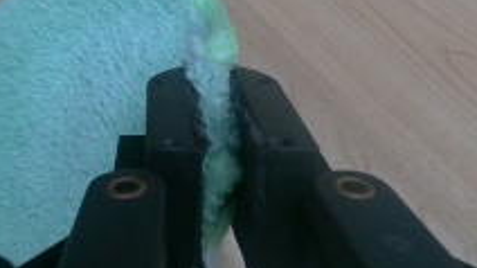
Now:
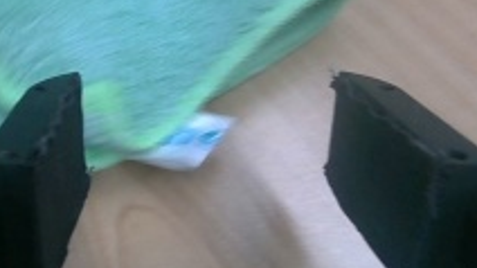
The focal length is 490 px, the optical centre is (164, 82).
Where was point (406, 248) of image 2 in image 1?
on the gripper
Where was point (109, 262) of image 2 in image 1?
out of view
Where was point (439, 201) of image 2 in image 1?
on the gripper
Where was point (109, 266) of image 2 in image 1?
out of view
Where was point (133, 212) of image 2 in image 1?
out of view
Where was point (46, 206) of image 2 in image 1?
on the gripper
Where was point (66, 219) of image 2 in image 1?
on the gripper
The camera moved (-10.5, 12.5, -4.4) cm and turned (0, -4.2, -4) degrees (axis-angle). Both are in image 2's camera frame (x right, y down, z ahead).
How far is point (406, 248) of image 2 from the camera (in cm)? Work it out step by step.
Same point in image 1: it moves with the camera, so can't triangulate
Depth by eye ≈ 7.7 cm
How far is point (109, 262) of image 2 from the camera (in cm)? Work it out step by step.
Same point in image 1: out of view, so can't triangulate
Depth by eye ≈ 14.0 cm
